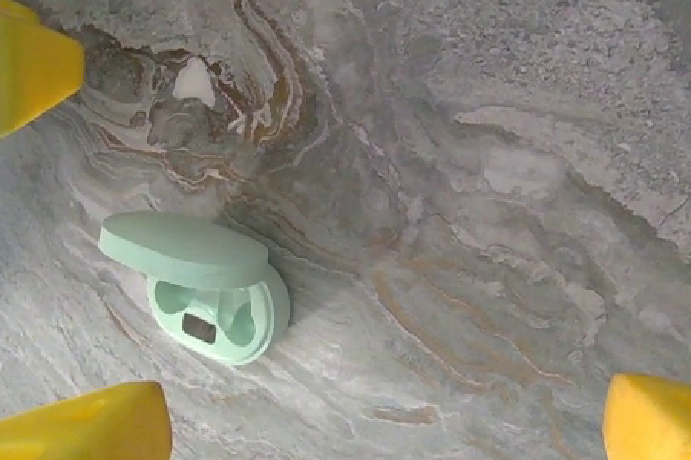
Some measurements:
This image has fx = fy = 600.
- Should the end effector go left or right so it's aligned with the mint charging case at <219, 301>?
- Left.
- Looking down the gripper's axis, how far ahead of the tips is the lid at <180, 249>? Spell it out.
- Nine centimetres.
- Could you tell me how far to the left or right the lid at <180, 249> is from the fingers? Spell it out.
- Left by six centimetres.
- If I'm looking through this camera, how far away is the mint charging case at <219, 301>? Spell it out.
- Twenty-two centimetres.
